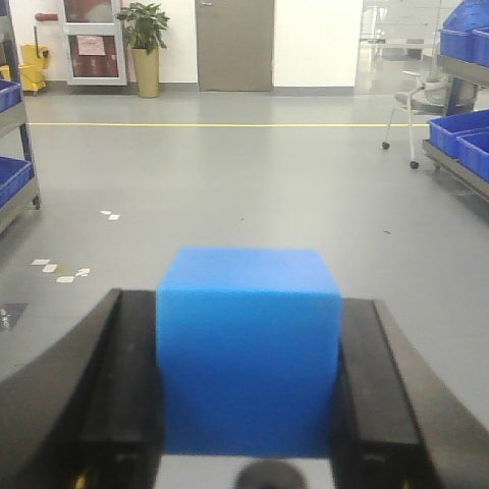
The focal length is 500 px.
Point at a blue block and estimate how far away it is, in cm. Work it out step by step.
Location: (250, 318)
Edges: (245, 455), (250, 248)
Size in the image = sqrt((250 - 245)^2 + (455 - 248)^2) = 207 px
True size ≈ 4.2 cm
Depth = focal length * true size / size in the image = 500 * 4.2 / 207 = 10.1 cm
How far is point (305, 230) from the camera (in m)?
2.454
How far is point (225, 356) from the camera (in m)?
0.103
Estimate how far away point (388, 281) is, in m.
2.030
